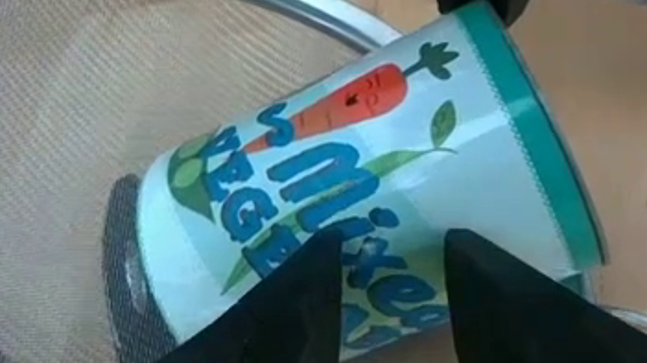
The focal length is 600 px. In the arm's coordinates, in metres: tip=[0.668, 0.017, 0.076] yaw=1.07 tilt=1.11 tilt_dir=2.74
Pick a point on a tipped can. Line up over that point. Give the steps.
Tipped can: at (369, 179)
Spot straight below the gripper: (393, 256)
Offset right in the picture ~ -0.003 m
Offset up in the picture ~ 0.009 m
Picture right, in the arm's axes = (cos(yaw), sin(yaw)) = (cos(1.07), sin(1.07)) = (0.480, 0.877)
Picture up, in the arm's axes = (-sin(yaw), cos(yaw)) = (-0.877, 0.480)
Move = offset right * picture right + offset up * picture up = -0.003 * (0.480, 0.877) + 0.009 * (-0.877, 0.480) = (-0.009, 0.002) m
New position = tip + move = (0.668, 0.017) + (-0.009, 0.002) = (0.659, 0.019) m
Distance to move = sqrt((-0.009)**2 + 0.002**2) = 0.009 m
Lined up before moving (within 0.02 m)? 0.009 < 0.02, so yes
